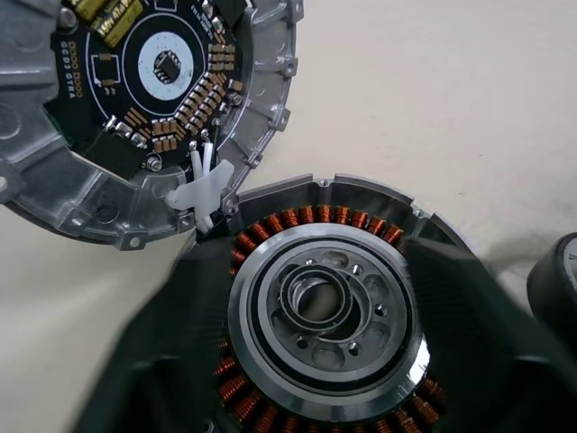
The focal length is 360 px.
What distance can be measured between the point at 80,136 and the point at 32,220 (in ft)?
0.067

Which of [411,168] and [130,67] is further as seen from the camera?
[411,168]

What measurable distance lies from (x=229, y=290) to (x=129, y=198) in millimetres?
38

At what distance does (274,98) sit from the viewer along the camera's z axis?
0.388ft

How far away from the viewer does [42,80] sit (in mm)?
65

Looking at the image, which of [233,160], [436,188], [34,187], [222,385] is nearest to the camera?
[34,187]

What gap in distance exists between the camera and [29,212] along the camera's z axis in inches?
2.81

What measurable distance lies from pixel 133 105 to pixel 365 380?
0.297 ft

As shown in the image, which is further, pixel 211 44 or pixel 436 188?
pixel 436 188

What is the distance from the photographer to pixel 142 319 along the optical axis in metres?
0.073

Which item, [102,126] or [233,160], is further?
[233,160]

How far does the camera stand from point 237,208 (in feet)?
0.396

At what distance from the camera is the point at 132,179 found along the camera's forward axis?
0.302ft

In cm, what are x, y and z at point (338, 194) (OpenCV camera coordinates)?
(1.9, -0.8, 12.9)

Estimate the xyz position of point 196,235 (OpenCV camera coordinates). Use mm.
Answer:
(-28, 6, 112)

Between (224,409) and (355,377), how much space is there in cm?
3.4

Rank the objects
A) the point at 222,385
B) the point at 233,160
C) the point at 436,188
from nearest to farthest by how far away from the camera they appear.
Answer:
1. the point at 222,385
2. the point at 233,160
3. the point at 436,188

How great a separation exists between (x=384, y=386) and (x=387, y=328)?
0.015 metres

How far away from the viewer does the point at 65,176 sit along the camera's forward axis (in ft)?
0.247

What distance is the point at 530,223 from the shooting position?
15.2 cm

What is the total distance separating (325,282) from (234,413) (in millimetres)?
43

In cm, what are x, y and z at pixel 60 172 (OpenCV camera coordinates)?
(-4.8, -0.9, 7.4)

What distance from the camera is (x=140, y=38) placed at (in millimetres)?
80
